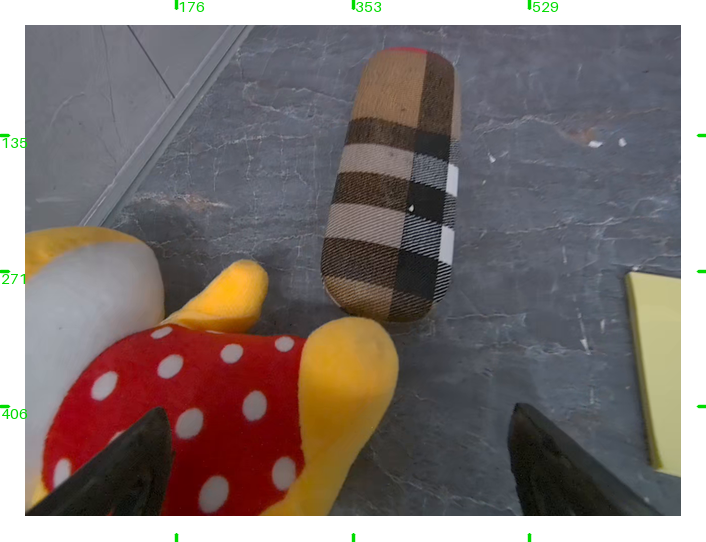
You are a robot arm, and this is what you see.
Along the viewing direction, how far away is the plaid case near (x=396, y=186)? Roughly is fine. 158 mm
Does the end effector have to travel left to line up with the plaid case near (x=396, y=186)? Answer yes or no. no
